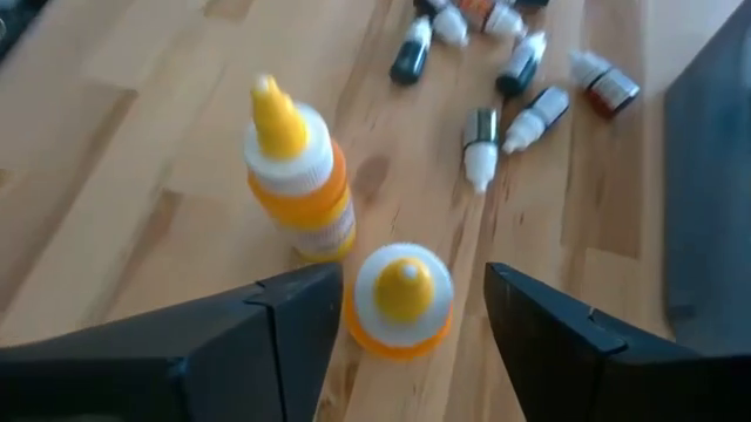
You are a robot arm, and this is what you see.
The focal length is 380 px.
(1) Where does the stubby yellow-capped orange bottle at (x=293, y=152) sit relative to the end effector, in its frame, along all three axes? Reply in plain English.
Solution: Approximately 37 millimetres left, 32 millimetres up and 15 millimetres forward.
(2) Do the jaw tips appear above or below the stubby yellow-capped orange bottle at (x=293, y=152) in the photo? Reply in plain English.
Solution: The jaw tips appear below the stubby yellow-capped orange bottle at (x=293, y=152) in the photo.
